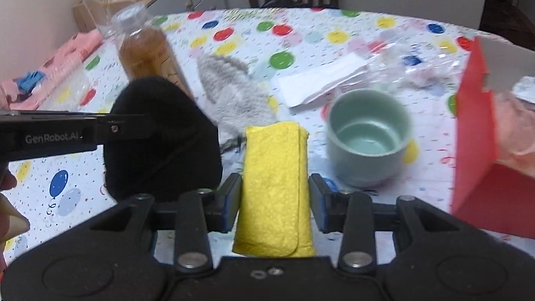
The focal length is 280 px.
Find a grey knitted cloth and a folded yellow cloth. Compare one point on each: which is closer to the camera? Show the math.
Grey knitted cloth: at (230, 90), depth ≈ 37.9 cm
Folded yellow cloth: at (274, 196), depth ≈ 12.8 cm
Comparison: 12.8 < 37.9
Closer to the camera: folded yellow cloth
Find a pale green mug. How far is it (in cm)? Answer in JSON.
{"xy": [369, 139], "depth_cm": 30.7}
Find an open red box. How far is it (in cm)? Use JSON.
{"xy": [482, 158], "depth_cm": 19.1}
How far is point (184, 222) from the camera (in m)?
0.073
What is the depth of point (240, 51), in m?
0.503
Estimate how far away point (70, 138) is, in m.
0.100
